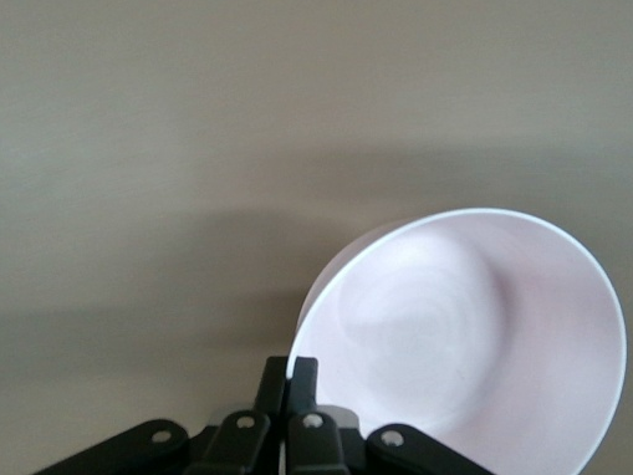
[request] Does the camera see point <571, 447> at a greater distance than point <166, 313>? Write 1 for yes and 0 for no.
[reply] 0
[request] Please tell me the depth of the pale pink bowl near <468, 342> as seen from the camera. Measure in mm. Just the number.
[reply] 209
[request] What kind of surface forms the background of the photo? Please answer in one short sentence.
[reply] The background is a plain, beige-grey surface with soft shadows on it.
[request] Length of the straight line joining point <166, 313> and the pale pink bowl near <468, 342>? Measure in mm. Just the number.
[reply] 146
[request] Point <560, 256> and point <91, 42>: which is further from the camera?
[reply] point <91, 42>
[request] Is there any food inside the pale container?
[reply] No, it is empty.
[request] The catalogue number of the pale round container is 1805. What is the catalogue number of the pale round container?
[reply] It is 1805.
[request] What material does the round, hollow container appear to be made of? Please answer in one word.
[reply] Plastic
